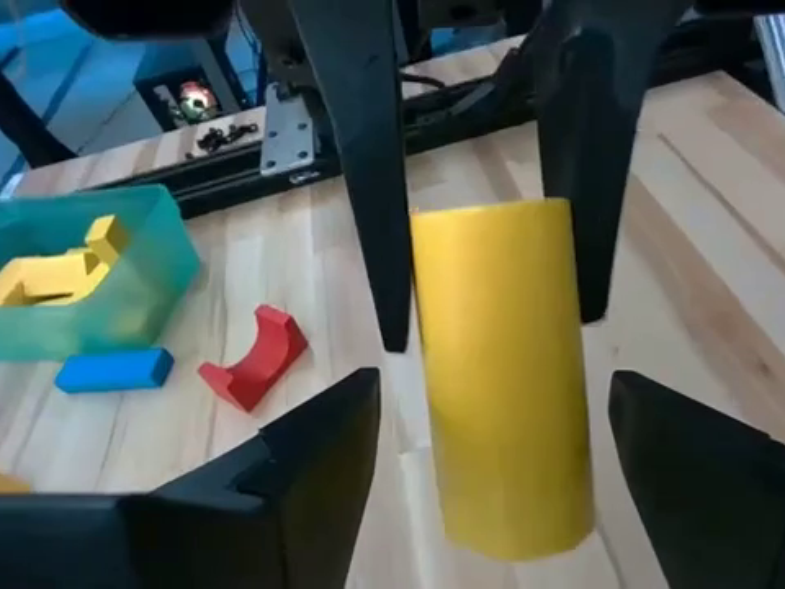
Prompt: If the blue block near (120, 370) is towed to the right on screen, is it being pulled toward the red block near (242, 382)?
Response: yes

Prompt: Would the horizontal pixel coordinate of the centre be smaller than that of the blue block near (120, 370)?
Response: no

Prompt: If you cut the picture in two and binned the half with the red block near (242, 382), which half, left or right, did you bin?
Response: left

